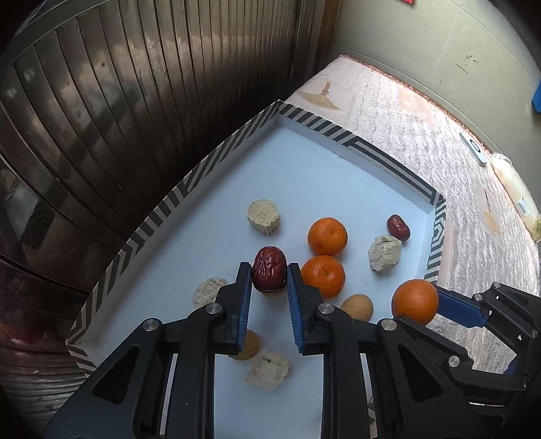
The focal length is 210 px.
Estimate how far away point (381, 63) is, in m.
0.49
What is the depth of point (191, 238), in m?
0.17
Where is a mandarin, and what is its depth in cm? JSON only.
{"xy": [415, 301], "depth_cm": 8.9}
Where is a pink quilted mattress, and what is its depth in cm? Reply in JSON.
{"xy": [423, 135], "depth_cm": 27.9}
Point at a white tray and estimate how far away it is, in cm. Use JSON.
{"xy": [189, 184], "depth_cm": 16.4}
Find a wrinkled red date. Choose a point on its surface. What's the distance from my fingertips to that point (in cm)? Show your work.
Where the fingertips would meet: pixel (267, 275), depth ≈ 13.1 cm
Wrinkled red date: pixel (269, 273), depth ≈ 11.4 cm
Ahead = object depth - fingertip depth = 11.4 - 13.1 = -1.7 cm
Right of the fingertips ≈ 0.2 cm
Down from the fingertips ≈ -0.5 cm
Total distance = √(ahead² + right² + down²) = √((-1.7)² + 0.2² + (-0.5)²) = 1.8 cm
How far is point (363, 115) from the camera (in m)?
0.28
